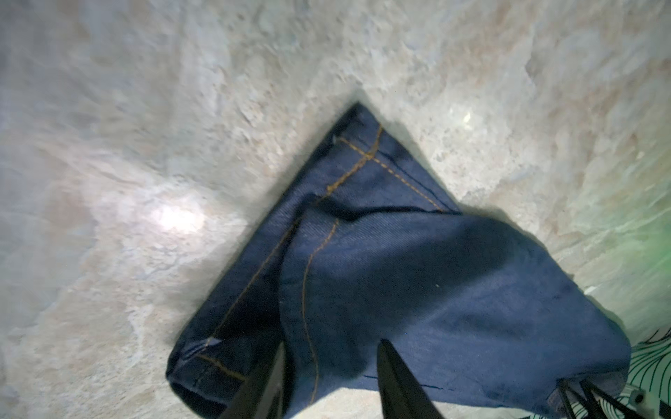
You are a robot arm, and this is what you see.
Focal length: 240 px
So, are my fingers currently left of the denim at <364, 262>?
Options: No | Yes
Yes

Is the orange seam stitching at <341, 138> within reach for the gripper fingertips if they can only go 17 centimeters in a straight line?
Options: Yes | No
Yes

